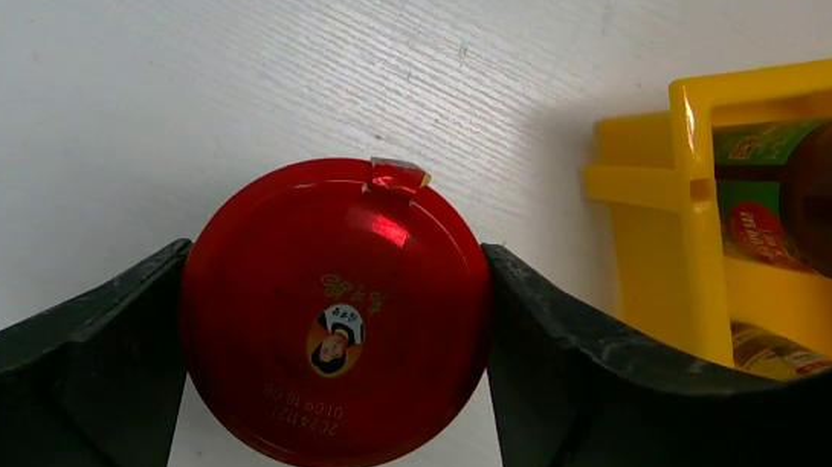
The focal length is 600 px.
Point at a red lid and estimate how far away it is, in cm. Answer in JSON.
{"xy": [333, 327], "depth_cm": 11.8}
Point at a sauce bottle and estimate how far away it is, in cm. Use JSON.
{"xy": [788, 176], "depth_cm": 17.6}
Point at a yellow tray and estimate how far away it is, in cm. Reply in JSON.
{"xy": [683, 290], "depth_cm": 19.8}
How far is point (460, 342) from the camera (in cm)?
12.0
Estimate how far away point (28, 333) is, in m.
0.089
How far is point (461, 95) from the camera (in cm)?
25.5
